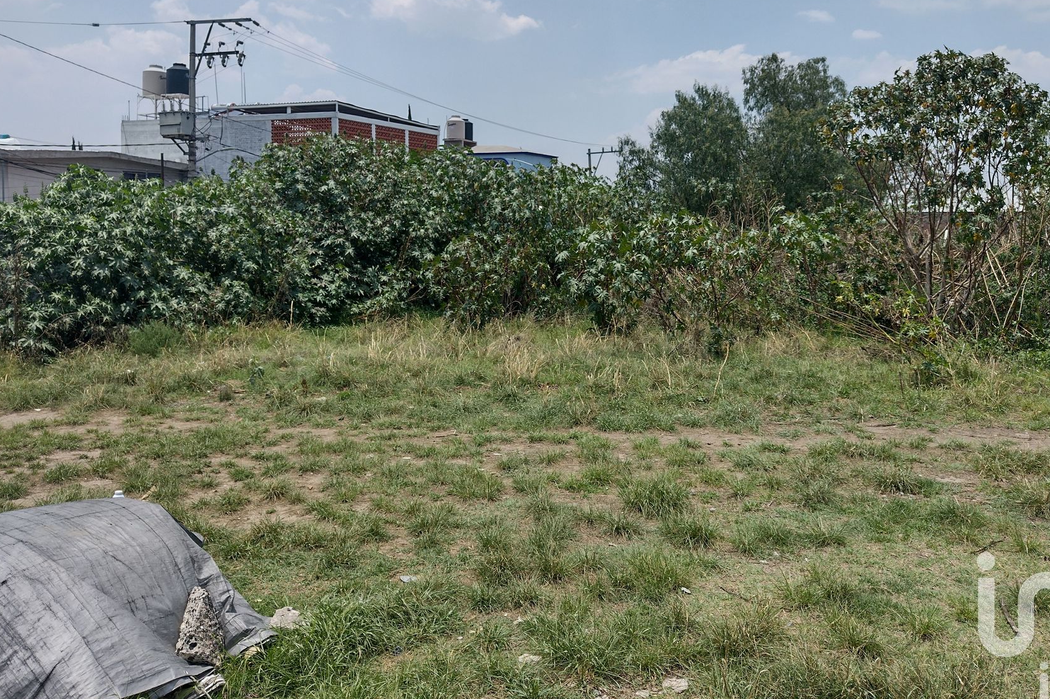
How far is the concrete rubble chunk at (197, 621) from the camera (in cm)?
301.4
